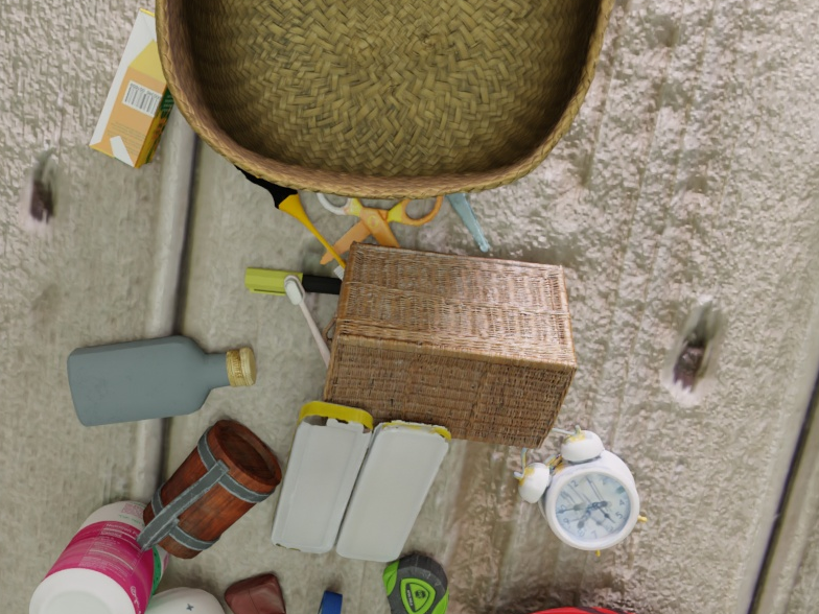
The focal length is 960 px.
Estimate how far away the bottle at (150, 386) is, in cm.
85.8
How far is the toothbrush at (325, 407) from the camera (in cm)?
85.2
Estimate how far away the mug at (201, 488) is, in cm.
85.3
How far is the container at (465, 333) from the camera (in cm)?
78.3
